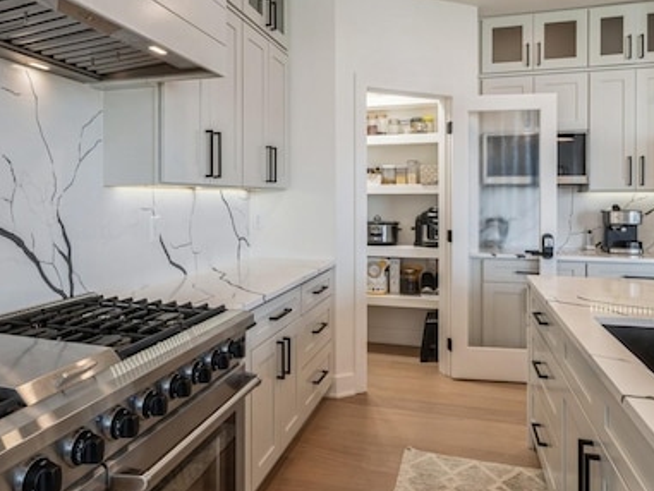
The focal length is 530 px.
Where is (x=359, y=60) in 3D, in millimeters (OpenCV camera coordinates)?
(221, -1285, 3590)

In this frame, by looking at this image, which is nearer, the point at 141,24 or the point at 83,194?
the point at 141,24

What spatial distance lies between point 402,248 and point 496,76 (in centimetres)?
163

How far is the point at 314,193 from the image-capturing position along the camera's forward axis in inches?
141

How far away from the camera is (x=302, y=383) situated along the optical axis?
2.87 meters

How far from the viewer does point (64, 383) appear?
1.12 metres

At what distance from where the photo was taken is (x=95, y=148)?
2.06m

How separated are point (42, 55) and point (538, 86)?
149 inches

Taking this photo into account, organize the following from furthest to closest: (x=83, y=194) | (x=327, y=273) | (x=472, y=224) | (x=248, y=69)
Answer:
(x=472, y=224) > (x=327, y=273) > (x=248, y=69) > (x=83, y=194)

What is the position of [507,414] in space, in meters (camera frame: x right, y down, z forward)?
(1.12, 1.05, 3.44)

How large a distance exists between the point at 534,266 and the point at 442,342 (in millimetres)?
902

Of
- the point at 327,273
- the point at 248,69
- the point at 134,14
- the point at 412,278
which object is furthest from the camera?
the point at 412,278

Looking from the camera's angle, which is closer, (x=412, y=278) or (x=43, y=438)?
(x=43, y=438)

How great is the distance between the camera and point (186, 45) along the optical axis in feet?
5.47

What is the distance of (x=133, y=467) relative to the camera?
4.16ft

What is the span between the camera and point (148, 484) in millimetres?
1248

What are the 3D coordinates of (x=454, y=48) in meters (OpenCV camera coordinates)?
(0.94, -1.47, 3.89)

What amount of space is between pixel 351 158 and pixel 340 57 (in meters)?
0.70

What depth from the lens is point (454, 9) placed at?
390 centimetres

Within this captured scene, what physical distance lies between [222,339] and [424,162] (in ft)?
11.6

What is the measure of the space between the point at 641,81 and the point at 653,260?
4.58ft

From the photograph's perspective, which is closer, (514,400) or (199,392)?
(199,392)

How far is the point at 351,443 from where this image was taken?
9.85 feet
